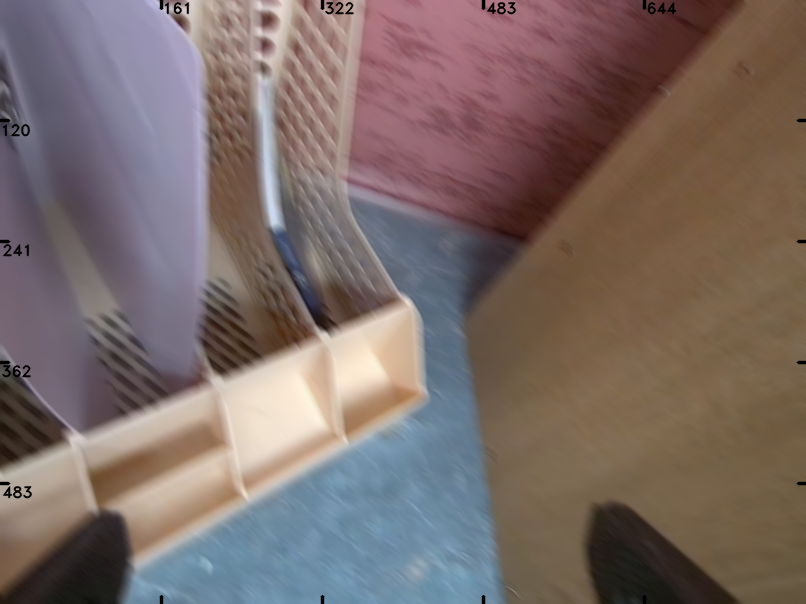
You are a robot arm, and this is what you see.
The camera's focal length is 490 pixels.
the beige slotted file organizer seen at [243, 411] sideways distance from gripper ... 8.6 centimetres left
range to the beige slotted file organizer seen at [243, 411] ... 36.2 centimetres
